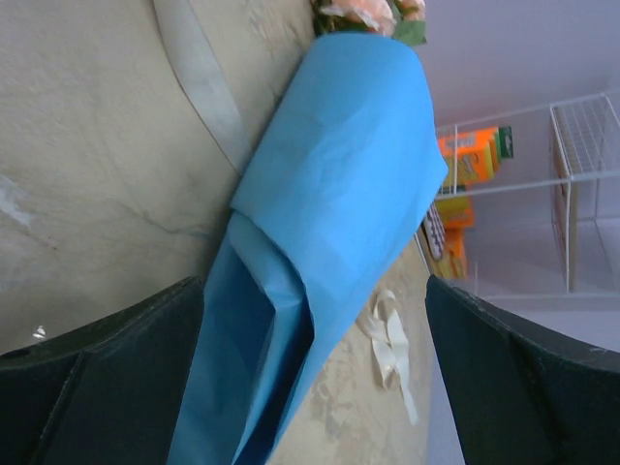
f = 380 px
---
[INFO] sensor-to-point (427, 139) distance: 326 millimetres
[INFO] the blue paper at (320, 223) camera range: 193 millimetres
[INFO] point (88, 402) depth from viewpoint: 74 millimetres
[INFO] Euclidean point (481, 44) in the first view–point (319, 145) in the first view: 589 millimetres
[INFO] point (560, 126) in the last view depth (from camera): 644 millimetres
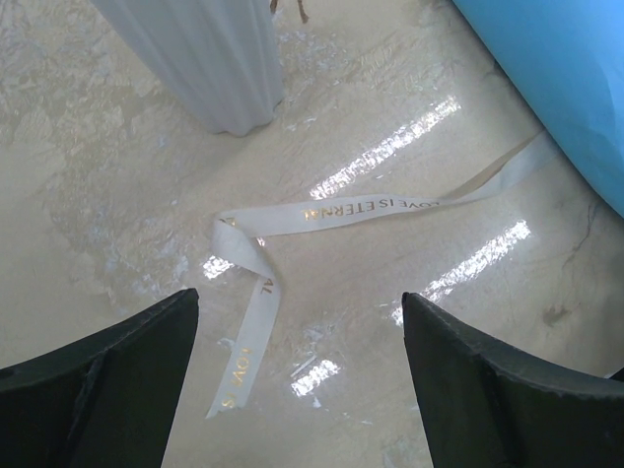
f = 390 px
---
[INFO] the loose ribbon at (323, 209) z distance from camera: 319 millimetres
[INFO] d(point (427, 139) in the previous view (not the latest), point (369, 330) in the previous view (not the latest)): 238 millimetres
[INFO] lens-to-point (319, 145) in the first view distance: 219 millimetres
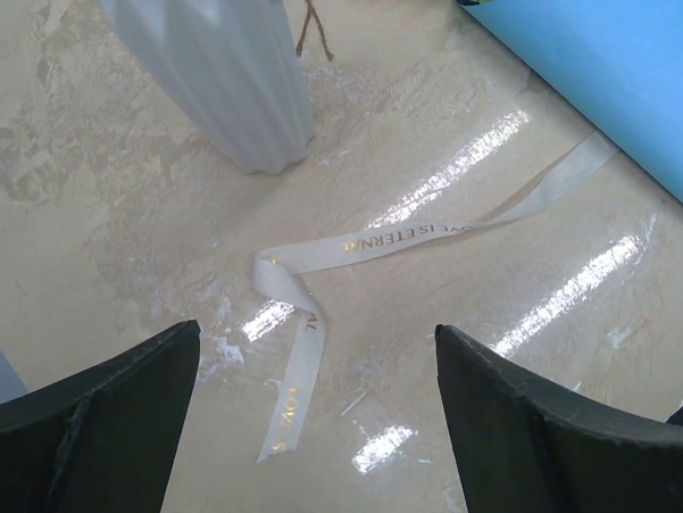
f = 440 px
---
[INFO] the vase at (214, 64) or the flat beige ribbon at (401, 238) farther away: The flat beige ribbon
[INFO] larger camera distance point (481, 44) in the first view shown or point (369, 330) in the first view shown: Point (481, 44) in the first view shown
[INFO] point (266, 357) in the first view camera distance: 160 millimetres
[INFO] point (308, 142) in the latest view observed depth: 373 millimetres
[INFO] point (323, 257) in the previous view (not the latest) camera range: 317 millimetres
